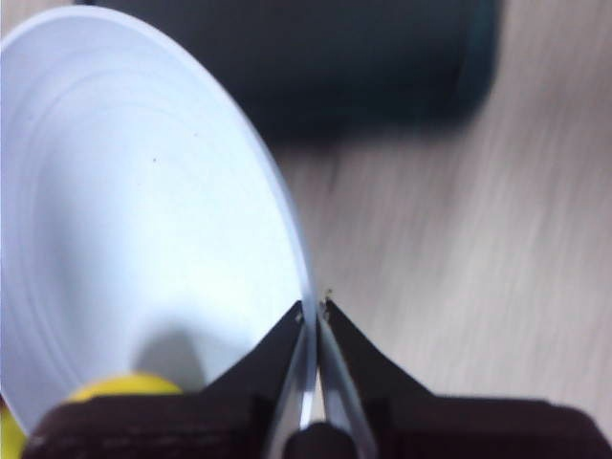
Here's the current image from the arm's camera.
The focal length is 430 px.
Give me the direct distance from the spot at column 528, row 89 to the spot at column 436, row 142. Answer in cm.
4.2 centimetres.
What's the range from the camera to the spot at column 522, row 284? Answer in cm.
18.9 centimetres.
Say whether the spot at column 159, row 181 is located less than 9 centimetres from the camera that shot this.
No.
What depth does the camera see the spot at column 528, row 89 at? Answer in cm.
18.1 centimetres.
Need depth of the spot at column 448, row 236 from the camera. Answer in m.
0.203 metres.
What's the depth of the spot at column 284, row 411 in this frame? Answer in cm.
8.4 centimetres.
